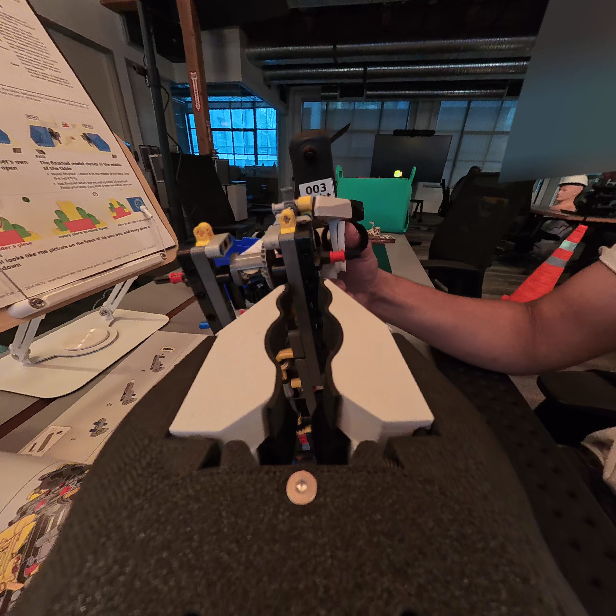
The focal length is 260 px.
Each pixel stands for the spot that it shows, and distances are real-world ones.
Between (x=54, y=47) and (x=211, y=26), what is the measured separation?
437mm

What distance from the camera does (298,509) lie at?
0.154 ft

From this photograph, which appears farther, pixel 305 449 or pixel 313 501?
pixel 305 449

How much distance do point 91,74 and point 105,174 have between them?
16.936 ft

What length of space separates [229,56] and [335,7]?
1878mm

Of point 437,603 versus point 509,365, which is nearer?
point 437,603

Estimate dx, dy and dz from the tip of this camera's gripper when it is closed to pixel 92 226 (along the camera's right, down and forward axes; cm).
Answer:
(-30.3, -10.1, 21.1)

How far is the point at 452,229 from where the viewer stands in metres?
1.29

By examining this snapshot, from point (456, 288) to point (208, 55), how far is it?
6008mm

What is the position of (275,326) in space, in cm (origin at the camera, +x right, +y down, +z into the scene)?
(-1.3, 0.7, 10.0)

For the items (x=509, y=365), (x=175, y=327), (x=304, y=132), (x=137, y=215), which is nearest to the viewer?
(x=304, y=132)

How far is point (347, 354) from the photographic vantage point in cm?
8.6

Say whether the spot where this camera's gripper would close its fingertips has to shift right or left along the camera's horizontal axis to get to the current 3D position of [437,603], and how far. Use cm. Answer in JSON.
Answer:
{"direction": "right", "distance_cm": 1.9}

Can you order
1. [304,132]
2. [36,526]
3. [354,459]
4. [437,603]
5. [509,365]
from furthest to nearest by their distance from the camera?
1. [509,365]
2. [304,132]
3. [36,526]
4. [354,459]
5. [437,603]

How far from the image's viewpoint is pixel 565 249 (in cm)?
180.1

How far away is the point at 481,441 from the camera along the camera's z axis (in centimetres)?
6.2

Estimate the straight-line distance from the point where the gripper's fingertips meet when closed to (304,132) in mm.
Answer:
206

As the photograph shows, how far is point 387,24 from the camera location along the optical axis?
3.86 meters

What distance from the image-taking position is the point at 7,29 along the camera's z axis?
0.33 metres

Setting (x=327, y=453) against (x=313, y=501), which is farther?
(x=327, y=453)

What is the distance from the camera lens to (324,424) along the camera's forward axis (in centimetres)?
17.3

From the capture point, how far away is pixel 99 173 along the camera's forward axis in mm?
391

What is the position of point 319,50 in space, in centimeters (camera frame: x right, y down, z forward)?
(18.8, -424.4, 426.6)

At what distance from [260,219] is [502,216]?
3.06m

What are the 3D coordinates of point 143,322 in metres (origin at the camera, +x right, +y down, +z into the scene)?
(-0.320, 0.028, 0.502)

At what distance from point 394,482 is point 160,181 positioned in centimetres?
414.9

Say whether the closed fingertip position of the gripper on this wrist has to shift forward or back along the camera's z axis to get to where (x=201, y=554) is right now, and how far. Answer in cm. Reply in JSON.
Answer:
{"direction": "back", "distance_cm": 11.1}
